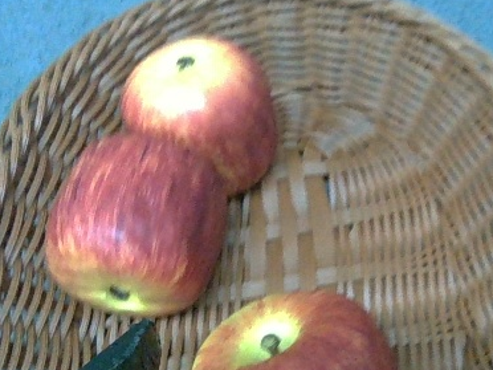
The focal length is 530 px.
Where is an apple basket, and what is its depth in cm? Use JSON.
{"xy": [415, 196], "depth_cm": 27.3}
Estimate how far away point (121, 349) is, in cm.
8.7
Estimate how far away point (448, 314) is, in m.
0.241
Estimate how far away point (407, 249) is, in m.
0.257
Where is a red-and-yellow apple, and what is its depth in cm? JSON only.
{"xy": [198, 90], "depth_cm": 21.7}
